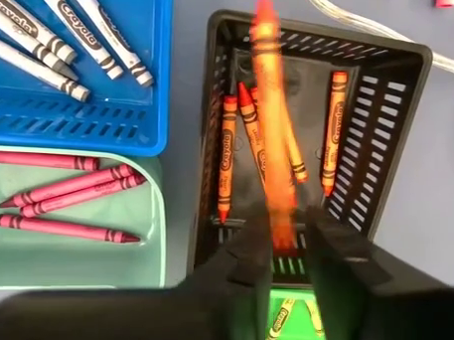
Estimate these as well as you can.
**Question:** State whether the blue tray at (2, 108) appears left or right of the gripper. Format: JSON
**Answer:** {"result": "left"}

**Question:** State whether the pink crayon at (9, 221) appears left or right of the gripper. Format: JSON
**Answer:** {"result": "left"}

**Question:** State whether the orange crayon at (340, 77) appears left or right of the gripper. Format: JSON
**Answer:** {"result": "right"}

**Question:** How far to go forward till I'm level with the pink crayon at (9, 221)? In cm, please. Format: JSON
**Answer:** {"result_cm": 9.2}

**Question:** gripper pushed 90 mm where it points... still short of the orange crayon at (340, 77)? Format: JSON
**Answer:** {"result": true}

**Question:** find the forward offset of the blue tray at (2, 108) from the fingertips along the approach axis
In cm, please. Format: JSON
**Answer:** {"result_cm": 7.7}

